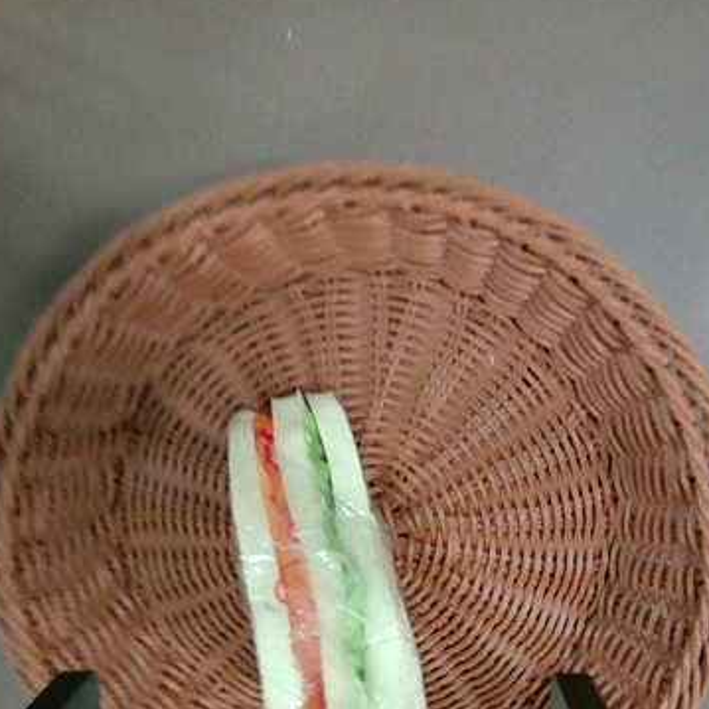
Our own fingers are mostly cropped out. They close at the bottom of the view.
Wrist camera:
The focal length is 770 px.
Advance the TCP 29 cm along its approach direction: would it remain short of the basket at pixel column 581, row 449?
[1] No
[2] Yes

[1]

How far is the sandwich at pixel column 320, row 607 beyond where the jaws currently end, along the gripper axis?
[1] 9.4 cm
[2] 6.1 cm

[1]

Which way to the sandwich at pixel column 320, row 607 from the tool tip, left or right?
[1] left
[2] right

[1]

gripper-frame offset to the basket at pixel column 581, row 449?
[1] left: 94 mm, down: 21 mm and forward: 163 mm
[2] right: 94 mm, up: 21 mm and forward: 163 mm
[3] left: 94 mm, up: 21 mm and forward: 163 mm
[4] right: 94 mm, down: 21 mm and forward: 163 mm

[2]

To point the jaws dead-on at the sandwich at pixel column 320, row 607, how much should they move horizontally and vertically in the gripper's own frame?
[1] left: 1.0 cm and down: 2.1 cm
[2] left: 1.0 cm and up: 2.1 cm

[1]

